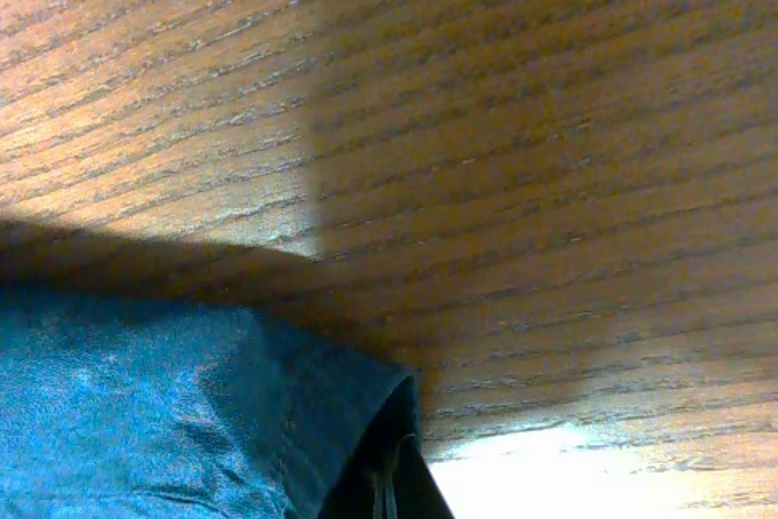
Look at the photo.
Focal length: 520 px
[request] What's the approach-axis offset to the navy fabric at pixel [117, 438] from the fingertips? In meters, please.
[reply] 0.008
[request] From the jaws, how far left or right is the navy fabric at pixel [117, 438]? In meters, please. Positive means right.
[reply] -0.052
